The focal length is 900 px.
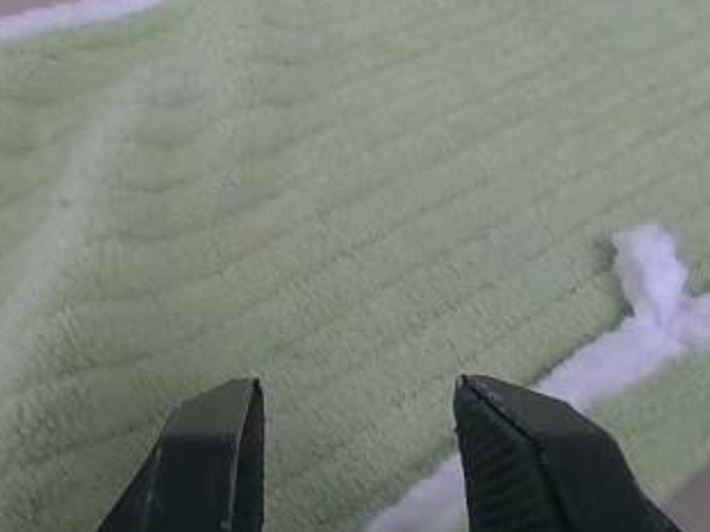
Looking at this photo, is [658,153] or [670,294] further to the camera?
[658,153]

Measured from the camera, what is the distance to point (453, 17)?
0.750ft

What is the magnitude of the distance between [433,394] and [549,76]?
4.21 inches

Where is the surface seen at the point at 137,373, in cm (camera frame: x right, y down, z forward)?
(-3.2, 1.6, 13.0)

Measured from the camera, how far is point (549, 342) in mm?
152

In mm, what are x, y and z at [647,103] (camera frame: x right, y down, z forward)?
(67, -37, 216)

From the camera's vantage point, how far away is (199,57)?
0.19 metres

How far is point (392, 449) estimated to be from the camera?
128mm

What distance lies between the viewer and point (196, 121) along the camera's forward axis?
17.8cm

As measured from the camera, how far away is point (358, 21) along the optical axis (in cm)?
21.8

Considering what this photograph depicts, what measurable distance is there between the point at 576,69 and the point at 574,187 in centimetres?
4.6

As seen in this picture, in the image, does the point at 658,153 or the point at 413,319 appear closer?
the point at 413,319

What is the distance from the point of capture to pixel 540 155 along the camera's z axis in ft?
0.63

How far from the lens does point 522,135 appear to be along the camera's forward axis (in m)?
0.20

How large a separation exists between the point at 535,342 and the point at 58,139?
0.312ft

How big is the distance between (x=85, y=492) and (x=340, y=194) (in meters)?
0.08

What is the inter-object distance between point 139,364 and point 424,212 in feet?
0.21

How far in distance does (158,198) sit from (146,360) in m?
0.04

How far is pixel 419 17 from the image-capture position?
22.6cm

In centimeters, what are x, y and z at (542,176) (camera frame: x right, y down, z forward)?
(3.7, -1.8, 18.7)
